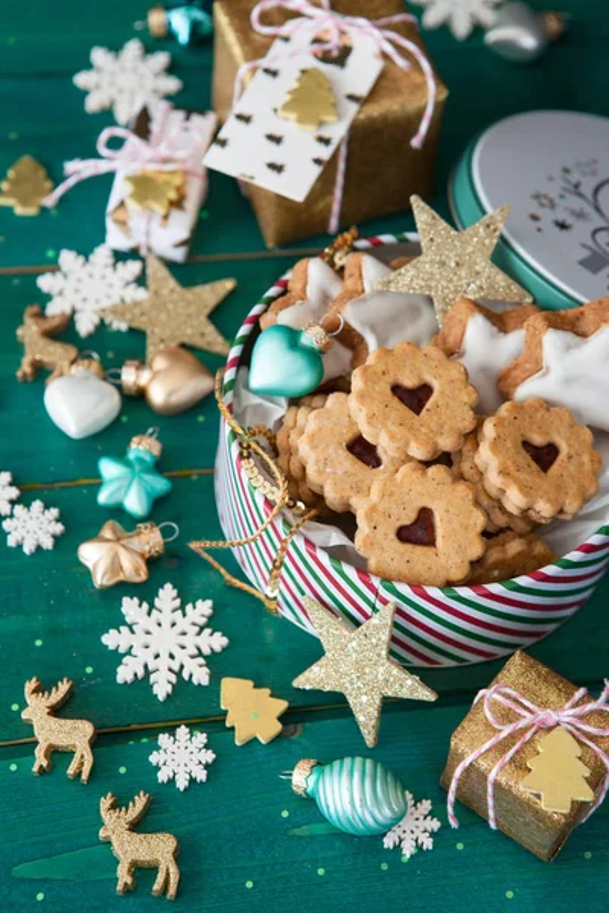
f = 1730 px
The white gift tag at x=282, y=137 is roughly 5 centimeters across.
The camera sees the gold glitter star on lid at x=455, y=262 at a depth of 71 centimeters.
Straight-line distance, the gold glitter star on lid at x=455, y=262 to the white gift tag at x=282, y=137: 10 centimeters.
